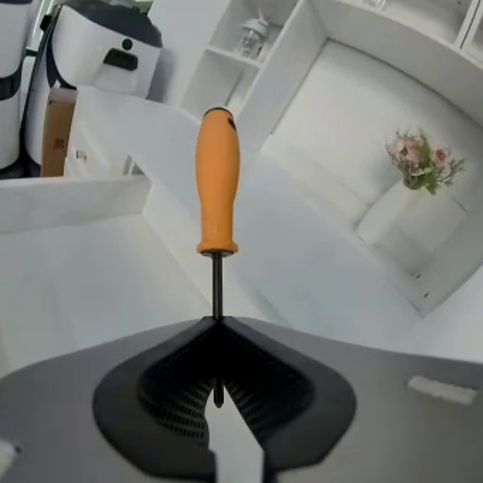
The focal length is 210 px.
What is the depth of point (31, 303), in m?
0.197
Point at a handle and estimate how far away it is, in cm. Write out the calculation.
Position in the image: (216, 184)
Opposite edges: (196, 182), (237, 182)
Apparent span = 237 - 196 = 41 px
Physical span ≈ 2.3 cm
Distance = focal length * physical span / apparent span = 210 * 2.3 / 41 = 11.8 cm
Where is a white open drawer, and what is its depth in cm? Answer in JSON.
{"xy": [64, 283], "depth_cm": 23.7}
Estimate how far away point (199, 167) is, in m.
0.122
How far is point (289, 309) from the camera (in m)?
0.219
